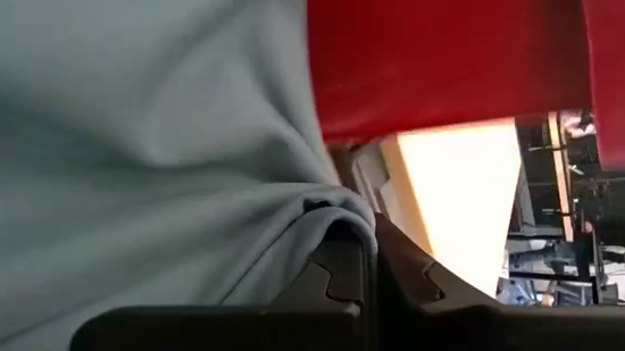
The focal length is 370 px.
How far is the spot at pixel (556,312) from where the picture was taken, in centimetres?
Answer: 3.5 cm.
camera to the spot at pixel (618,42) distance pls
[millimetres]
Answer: 104 mm.
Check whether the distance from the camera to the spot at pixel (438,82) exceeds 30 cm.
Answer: Nope.
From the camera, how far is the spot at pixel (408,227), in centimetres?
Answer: 44.1 cm.
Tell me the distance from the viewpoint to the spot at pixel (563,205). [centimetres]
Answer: 300.3 cm.
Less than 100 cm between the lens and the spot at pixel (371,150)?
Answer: Yep.
